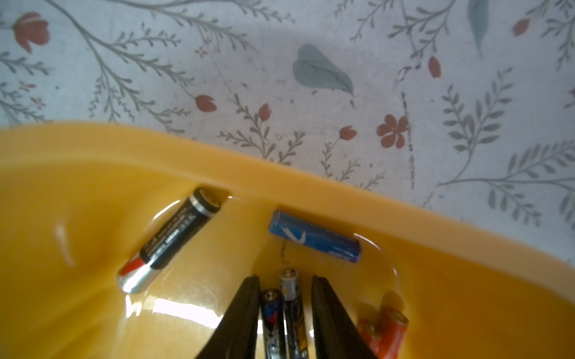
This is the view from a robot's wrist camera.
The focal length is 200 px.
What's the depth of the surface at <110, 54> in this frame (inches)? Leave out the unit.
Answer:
3.7
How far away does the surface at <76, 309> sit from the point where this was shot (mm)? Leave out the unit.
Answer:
77
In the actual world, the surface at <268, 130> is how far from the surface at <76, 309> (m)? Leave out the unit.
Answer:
0.102
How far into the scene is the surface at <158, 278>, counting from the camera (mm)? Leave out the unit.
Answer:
95
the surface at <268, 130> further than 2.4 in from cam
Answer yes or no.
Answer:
yes
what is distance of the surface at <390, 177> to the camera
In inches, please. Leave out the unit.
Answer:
4.1
